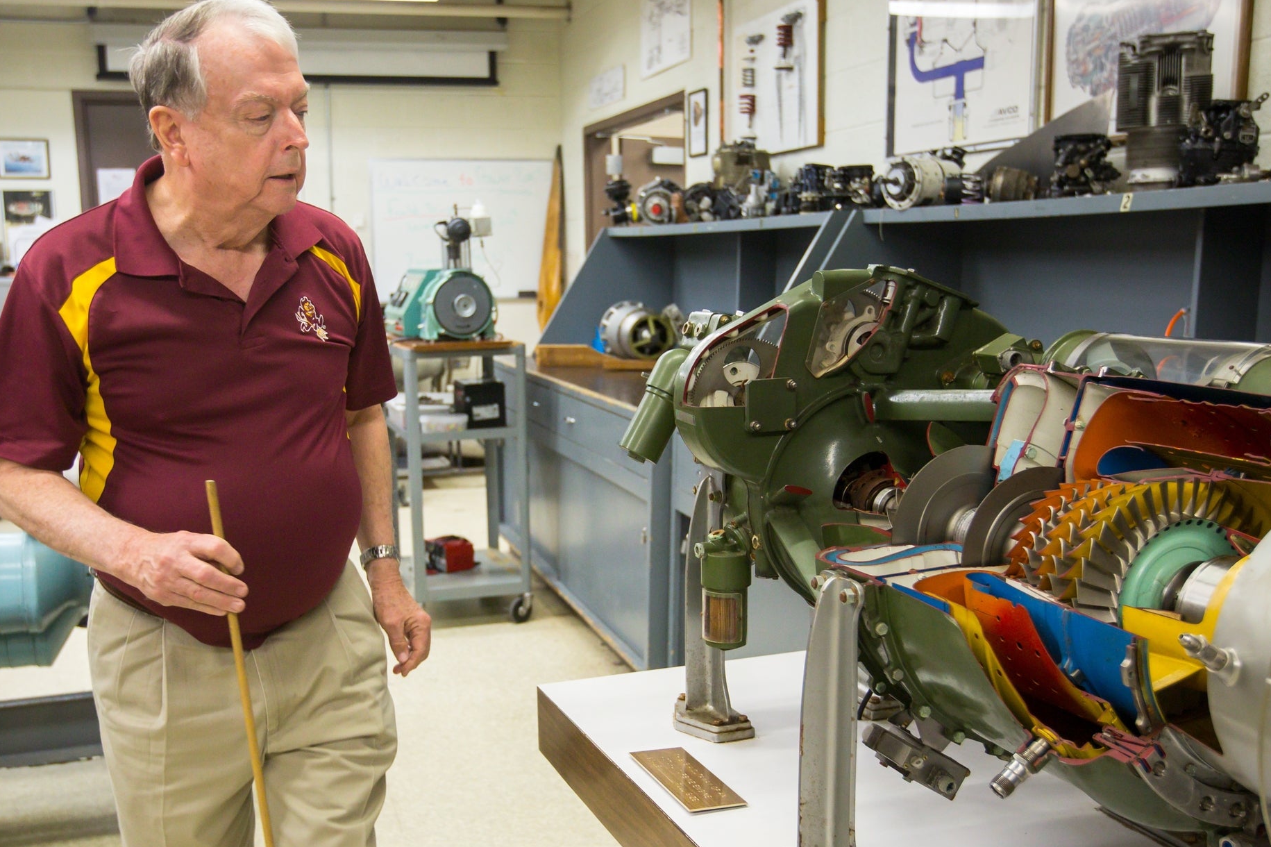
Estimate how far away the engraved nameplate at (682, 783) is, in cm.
129.4
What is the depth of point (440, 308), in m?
3.979
